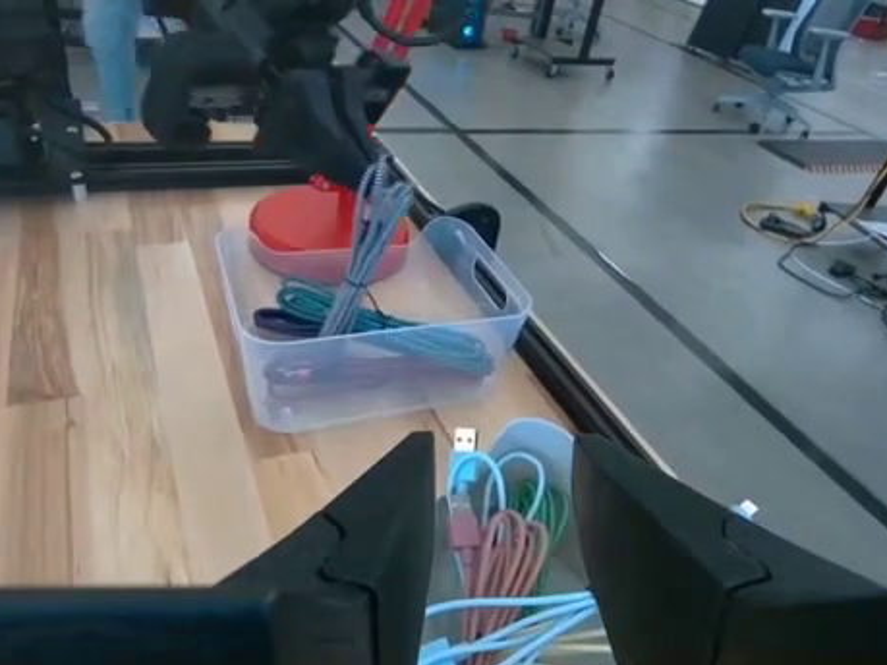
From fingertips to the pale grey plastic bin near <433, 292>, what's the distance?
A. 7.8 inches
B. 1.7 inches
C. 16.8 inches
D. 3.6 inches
C

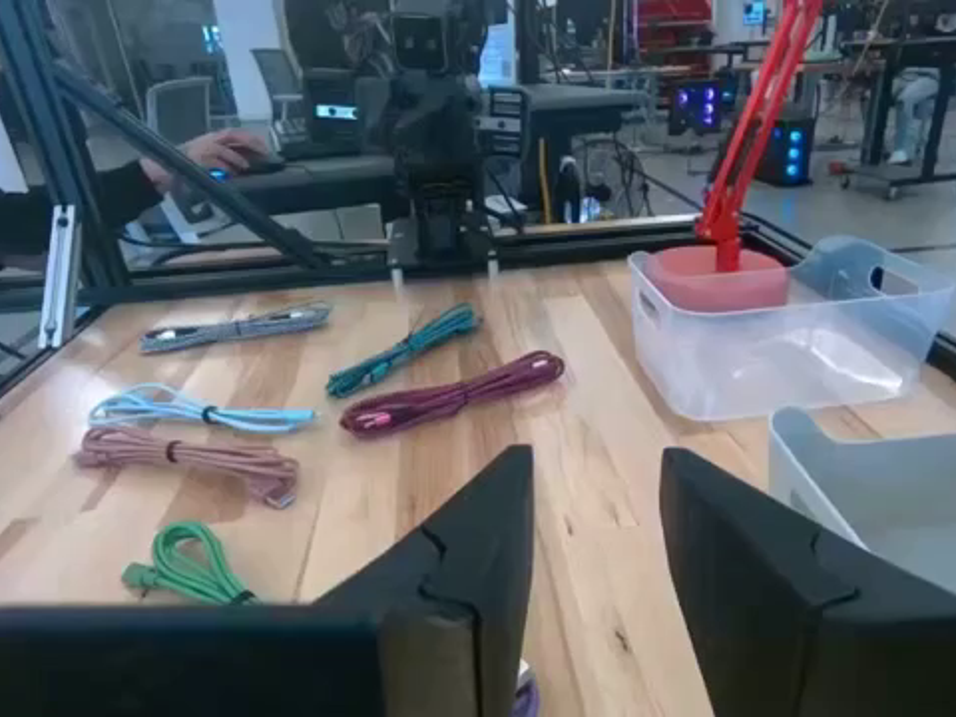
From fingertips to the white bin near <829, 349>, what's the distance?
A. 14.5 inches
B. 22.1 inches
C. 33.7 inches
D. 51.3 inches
A

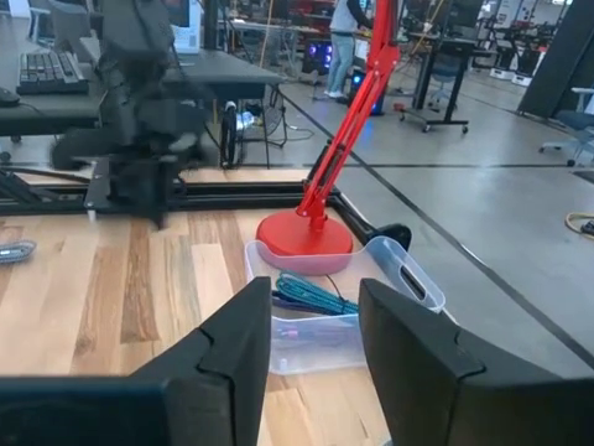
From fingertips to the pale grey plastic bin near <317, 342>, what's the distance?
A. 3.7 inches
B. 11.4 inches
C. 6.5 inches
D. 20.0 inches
B

